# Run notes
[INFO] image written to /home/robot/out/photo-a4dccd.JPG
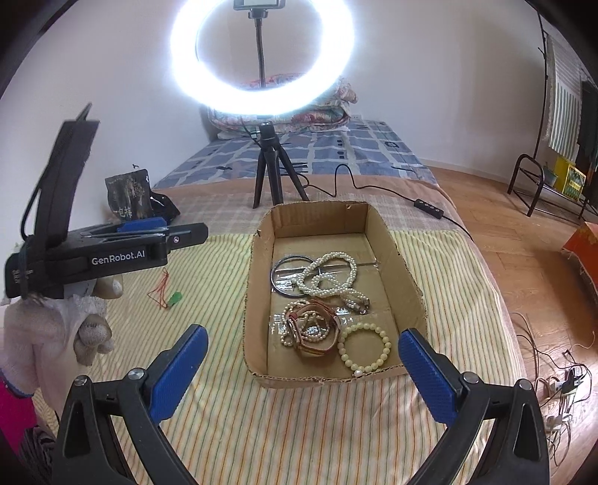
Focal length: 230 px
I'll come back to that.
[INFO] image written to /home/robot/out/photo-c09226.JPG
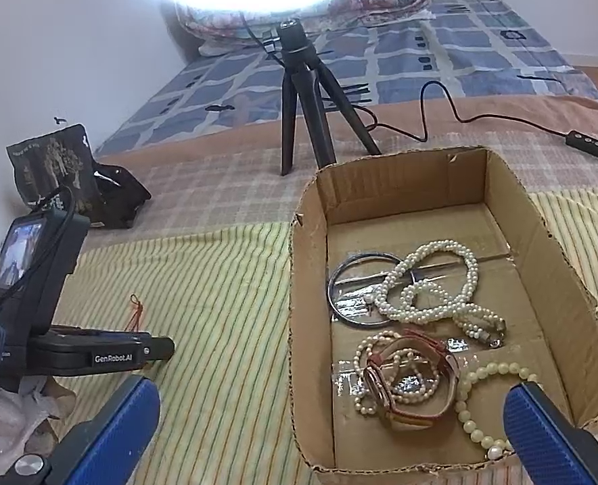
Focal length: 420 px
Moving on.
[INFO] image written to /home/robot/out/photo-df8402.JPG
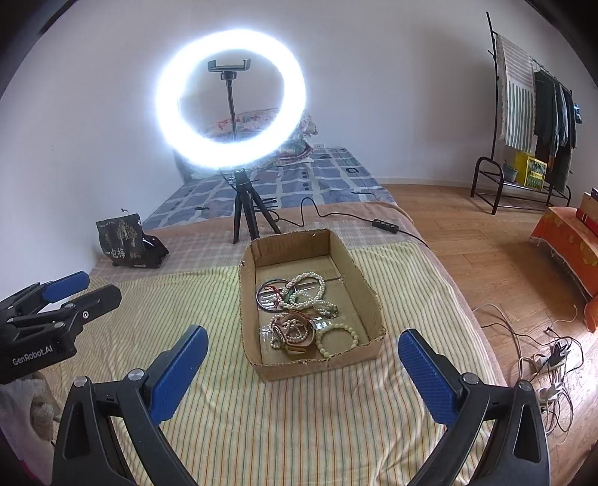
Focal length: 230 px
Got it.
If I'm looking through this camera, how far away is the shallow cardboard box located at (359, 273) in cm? 34.0
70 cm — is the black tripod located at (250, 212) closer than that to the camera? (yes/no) yes
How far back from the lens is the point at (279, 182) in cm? 94.9
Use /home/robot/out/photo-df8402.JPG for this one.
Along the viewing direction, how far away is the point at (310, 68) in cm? 118.3
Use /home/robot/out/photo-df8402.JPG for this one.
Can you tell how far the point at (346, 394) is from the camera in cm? 24.9
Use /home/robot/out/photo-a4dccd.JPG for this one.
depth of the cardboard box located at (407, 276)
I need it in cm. 23.8
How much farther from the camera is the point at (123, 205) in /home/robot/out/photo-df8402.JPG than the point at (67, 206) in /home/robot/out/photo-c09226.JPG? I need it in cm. 17.7
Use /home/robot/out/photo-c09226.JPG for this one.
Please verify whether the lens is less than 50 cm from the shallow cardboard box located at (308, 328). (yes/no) yes
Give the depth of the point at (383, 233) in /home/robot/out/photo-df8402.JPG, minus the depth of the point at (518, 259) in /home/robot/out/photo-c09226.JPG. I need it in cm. 23.5
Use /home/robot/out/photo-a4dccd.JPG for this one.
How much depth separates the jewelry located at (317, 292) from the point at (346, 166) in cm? 37.4
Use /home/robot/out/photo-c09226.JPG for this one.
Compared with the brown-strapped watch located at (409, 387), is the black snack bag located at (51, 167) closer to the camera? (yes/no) no
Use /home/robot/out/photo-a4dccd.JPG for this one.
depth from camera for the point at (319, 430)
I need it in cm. 18.1
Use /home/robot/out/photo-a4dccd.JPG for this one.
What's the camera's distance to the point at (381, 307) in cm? 27.5
